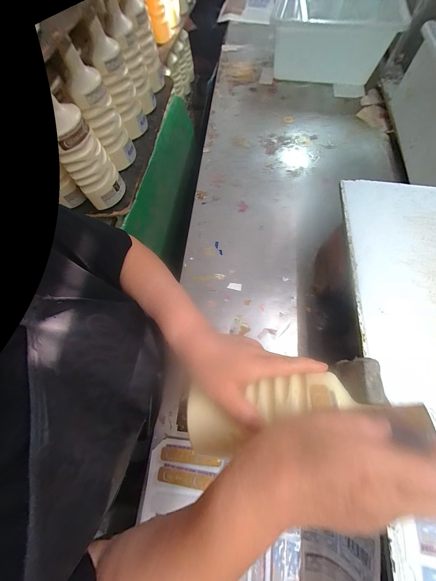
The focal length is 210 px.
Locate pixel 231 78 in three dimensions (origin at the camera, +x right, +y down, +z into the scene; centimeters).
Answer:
(4.2, -67.5, 68.0)

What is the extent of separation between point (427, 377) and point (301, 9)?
104.8 centimetres

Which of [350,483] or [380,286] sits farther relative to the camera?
[380,286]

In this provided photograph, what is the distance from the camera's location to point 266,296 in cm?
44.0

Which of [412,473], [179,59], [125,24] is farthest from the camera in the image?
[179,59]

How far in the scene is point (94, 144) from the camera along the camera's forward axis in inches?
16.37

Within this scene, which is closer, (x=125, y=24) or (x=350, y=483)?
(x=350, y=483)

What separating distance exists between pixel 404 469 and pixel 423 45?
3.021 feet

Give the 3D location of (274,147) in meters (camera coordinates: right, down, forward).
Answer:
(0.159, -0.402, 0.600)

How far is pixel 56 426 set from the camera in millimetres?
178

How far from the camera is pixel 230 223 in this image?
514 millimetres

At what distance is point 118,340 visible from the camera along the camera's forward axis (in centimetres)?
26.7

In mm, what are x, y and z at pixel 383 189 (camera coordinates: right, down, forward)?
(305, -187, 395)

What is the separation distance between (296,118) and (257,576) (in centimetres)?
98.3

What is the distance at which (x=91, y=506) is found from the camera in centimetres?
19.0

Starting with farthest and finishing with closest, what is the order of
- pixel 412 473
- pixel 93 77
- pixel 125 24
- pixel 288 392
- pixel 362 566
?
pixel 125 24 → pixel 93 77 → pixel 362 566 → pixel 288 392 → pixel 412 473

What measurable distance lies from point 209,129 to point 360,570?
898mm

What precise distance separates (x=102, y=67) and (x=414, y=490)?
746mm

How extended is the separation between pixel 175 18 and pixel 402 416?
1.107 meters

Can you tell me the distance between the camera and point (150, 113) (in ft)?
1.955

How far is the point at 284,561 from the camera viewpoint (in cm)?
29.2

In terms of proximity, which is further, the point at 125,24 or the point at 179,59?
the point at 179,59

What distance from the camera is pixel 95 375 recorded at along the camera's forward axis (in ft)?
0.770
